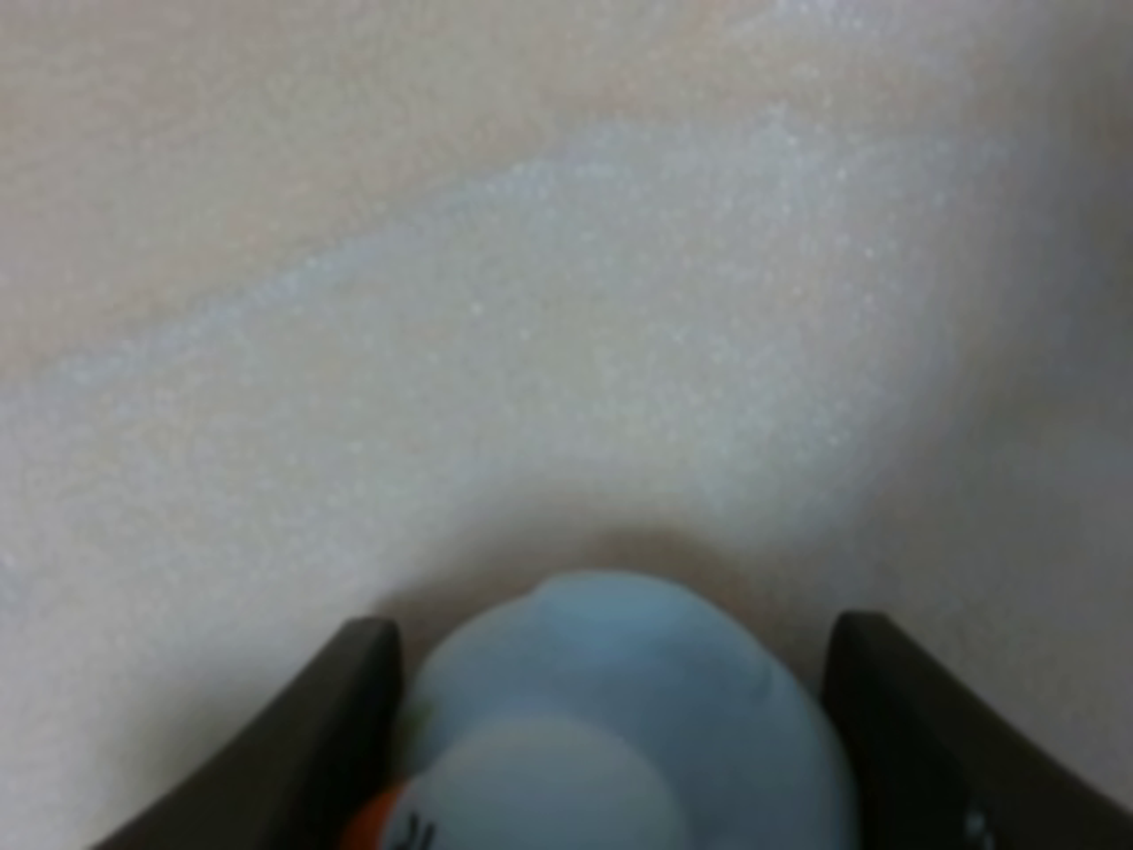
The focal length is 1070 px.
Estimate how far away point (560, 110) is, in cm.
13.3
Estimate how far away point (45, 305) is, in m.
0.14
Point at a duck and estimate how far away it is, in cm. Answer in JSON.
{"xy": [604, 712], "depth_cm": 10.0}
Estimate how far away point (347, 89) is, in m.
0.13
